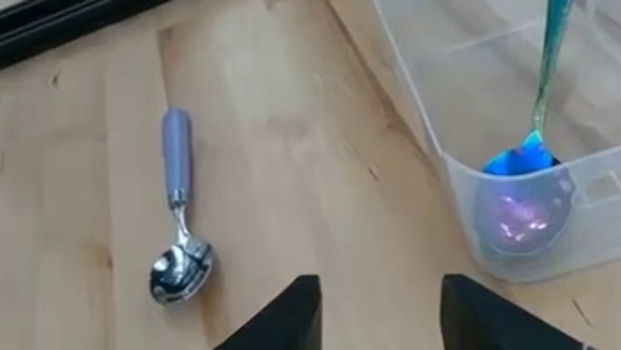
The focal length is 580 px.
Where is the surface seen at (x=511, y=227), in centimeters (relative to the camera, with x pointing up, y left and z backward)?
(-2.1, -8.1, -22.9)

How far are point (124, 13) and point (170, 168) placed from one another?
0.228 meters

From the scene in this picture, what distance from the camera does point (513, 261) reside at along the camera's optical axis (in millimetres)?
243

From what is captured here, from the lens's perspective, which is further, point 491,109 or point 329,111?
point 329,111

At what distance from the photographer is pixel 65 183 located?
0.388m

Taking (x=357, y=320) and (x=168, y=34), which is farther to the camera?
(x=168, y=34)

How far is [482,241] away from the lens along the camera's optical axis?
243mm

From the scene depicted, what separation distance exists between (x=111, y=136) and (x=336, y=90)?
0.161m

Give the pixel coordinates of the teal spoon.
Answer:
[552,49]

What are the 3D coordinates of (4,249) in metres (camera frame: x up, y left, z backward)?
(-0.046, 0.188, -0.361)

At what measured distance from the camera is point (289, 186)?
329 mm

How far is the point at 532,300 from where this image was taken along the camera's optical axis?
24.4 centimetres

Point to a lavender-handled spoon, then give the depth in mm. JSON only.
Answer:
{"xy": [181, 211], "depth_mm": 330}

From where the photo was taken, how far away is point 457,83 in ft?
1.146

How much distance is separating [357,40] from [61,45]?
27.9 centimetres

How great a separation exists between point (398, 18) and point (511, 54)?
0.297 ft

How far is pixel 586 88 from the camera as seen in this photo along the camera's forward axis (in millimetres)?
317

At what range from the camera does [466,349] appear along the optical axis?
91 millimetres

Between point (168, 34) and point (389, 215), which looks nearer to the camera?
point (389, 215)
